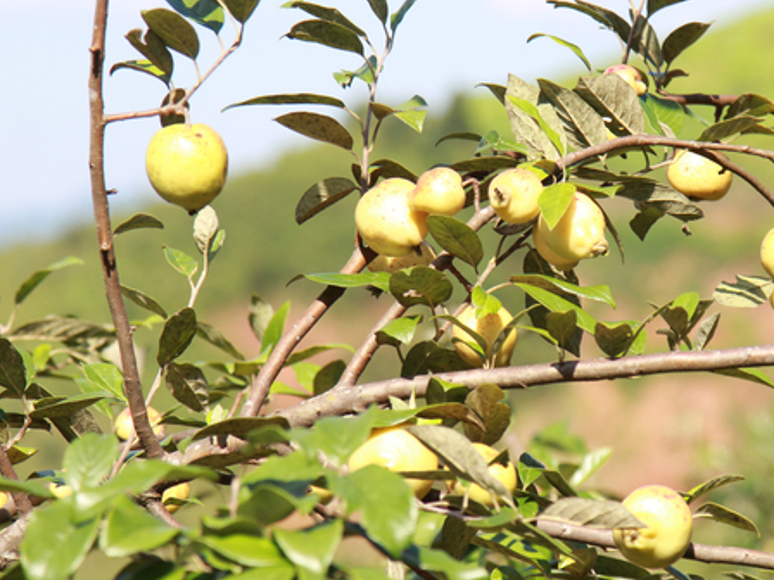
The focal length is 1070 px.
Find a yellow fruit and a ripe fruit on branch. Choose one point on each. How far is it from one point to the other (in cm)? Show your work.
Yellow fruit: pixel (396, 456), depth ≈ 56.7 cm
Ripe fruit on branch: pixel (187, 164), depth ≈ 61.9 cm
Offset across the image ≈ 20.2 cm
Depth offset = 61.9 - 56.7 = 5.2 cm
Total distance = √(offset across the image² + depth offset²) = √(20.2² + 5.2²) = 20.9 cm
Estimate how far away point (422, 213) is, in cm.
66.4
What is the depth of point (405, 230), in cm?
66.4
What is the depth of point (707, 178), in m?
0.736
